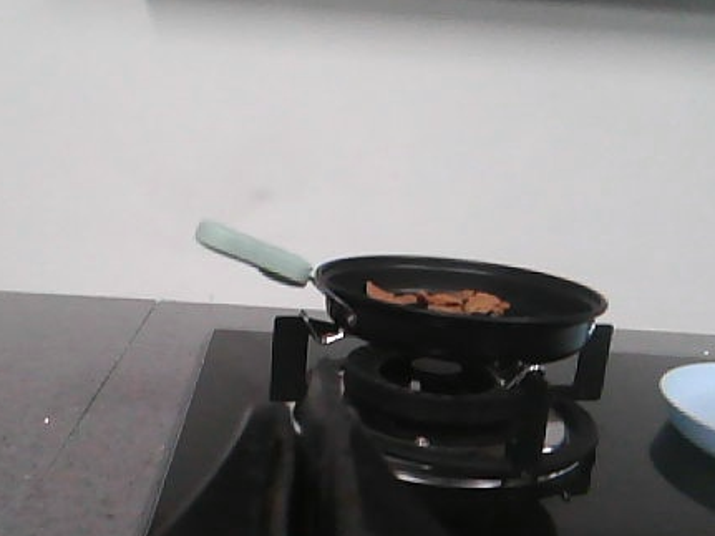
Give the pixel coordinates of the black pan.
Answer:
(462, 304)

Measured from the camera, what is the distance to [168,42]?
0.690 m

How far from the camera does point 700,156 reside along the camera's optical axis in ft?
2.472

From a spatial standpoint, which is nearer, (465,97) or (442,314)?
(442,314)

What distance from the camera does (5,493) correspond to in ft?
1.220

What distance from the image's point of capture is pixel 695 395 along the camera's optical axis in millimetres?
546

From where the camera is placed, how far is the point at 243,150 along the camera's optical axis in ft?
2.356

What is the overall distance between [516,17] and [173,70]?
0.298m

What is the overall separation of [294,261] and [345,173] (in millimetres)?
331

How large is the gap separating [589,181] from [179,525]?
0.712m

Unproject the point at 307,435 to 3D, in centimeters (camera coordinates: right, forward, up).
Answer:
(-0.8, 12.9, -2.7)

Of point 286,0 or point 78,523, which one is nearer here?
point 78,523

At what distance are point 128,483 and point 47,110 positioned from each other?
41.8 centimetres

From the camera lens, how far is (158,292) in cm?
74.3

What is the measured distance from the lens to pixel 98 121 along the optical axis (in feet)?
2.298

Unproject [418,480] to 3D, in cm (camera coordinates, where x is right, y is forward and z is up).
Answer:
(3.1, 41.1, -10.7)

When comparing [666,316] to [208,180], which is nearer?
[208,180]

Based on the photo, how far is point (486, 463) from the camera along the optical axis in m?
0.410
